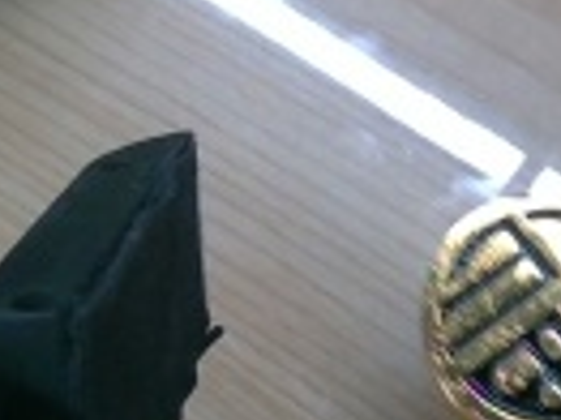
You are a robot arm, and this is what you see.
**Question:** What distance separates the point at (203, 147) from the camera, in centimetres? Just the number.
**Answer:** 16.8

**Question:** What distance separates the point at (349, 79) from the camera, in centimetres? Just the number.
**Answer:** 16.8

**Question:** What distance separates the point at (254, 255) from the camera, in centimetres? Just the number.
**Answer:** 15.7

